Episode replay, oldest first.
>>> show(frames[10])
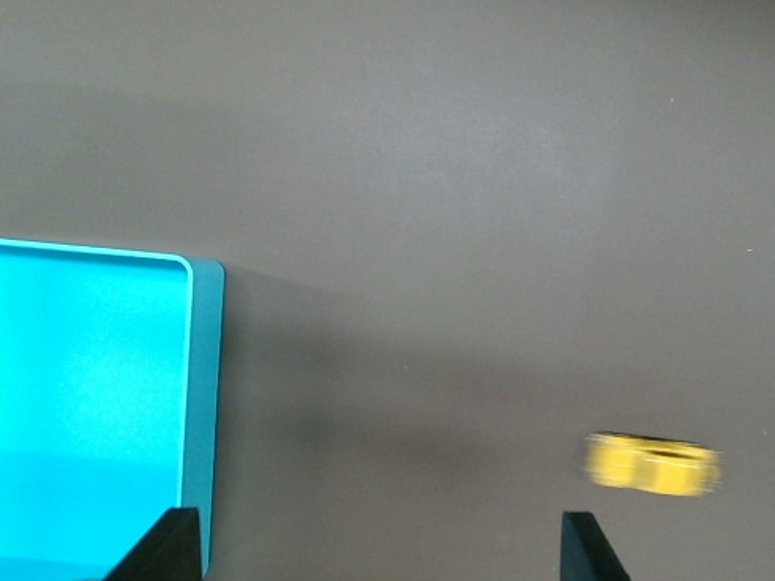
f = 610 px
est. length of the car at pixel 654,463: 127 mm
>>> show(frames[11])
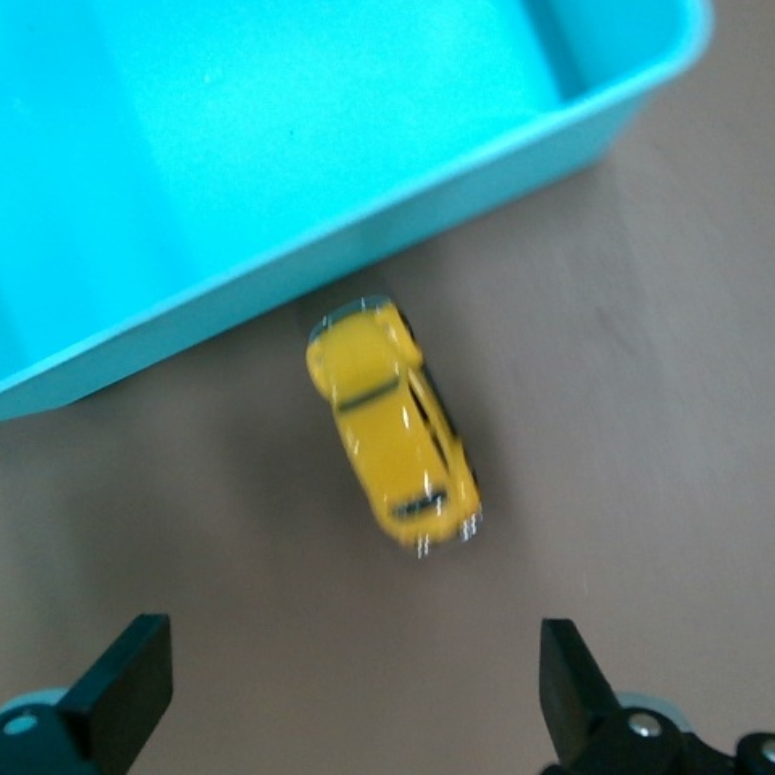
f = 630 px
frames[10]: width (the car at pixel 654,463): 52 mm
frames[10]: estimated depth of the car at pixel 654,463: 568 mm
